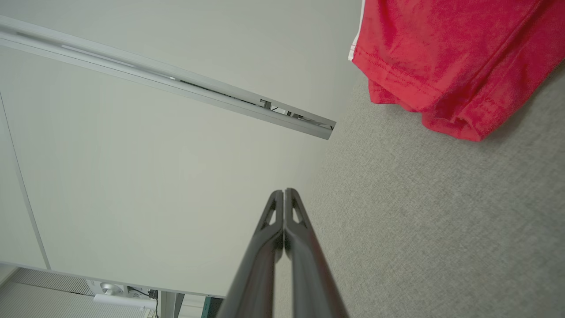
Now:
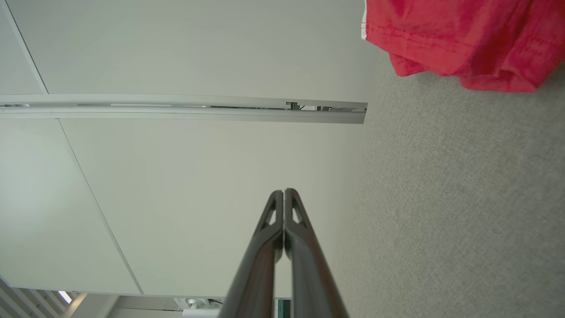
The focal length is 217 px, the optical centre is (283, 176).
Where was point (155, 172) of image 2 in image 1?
[96, 136]
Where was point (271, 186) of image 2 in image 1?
[226, 179]
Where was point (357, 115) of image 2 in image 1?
[323, 131]
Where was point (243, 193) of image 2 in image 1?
[194, 180]
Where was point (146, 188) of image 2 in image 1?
[81, 151]
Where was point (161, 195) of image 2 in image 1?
[98, 162]
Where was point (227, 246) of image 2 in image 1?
[164, 233]
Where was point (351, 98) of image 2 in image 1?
[321, 113]
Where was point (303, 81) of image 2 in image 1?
[280, 84]
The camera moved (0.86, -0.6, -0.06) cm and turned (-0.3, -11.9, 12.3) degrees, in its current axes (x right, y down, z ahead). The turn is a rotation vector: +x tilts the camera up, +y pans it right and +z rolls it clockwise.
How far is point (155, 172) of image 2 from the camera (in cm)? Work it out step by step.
Match in image 1: (96, 136)
Lens distortion: small
With the camera's turn undone = (96, 136) rotated by (0.3, 11.9, -12.3) degrees = (160, 171)
Parallax in x = 160 - 155 = 5 px, too small to triangulate
Estimated depth: about 78.5 cm
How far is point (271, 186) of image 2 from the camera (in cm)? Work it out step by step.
Match in image 1: (226, 179)
Lens distortion: small
With the camera's turn undone = (226, 179) rotated by (0.3, 11.9, -12.3) degrees = (274, 185)
Parallax in x = 274 - 271 = 3 px, too small to triangulate
Estimated depth: about 81.9 cm
